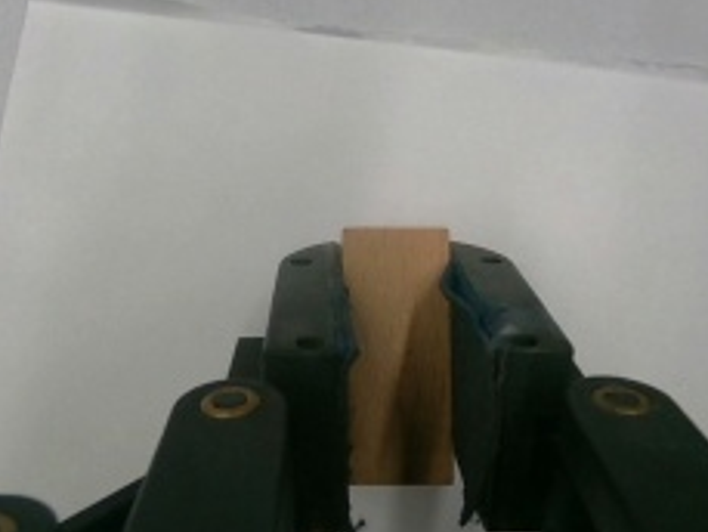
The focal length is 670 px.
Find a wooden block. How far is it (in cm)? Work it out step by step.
Position in the image: (394, 258)
Edge pixels: (394, 228), (403, 485)
Apparent size = sqrt((403 - 394)**2 + (485 - 228)**2) = 257 px
Actual size ~ 3.9 cm
Depth = focal length * actual size / apparent size = 670 * 3.9 / 257 = 10.2 cm
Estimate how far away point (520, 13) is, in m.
0.12
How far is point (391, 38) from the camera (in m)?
0.12
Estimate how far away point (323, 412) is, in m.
0.08
